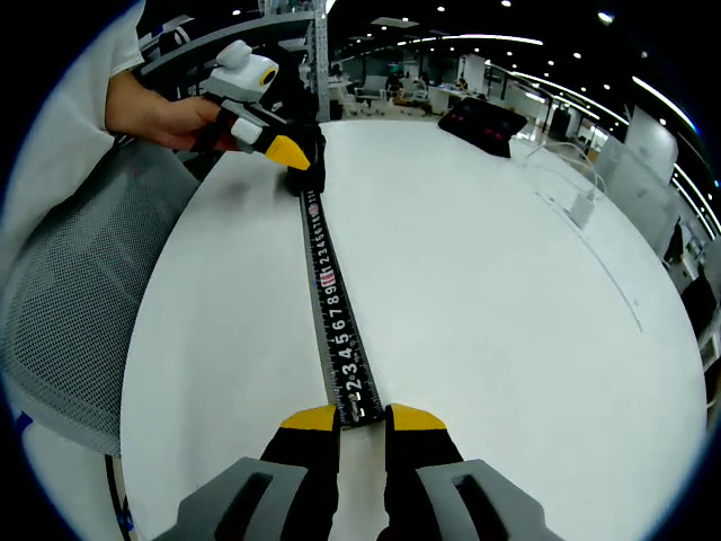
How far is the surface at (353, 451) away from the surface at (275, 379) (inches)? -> 2.5 inches
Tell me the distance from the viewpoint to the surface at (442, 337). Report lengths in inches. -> 5.9 inches
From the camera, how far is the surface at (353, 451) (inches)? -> 4.2 inches
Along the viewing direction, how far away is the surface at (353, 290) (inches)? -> 6.8 inches
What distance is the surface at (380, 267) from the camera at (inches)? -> 7.3 inches
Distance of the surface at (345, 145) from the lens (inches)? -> 15.6 inches
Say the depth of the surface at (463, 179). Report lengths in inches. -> 11.7 inches
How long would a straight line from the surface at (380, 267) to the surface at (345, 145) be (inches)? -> 13.0 inches
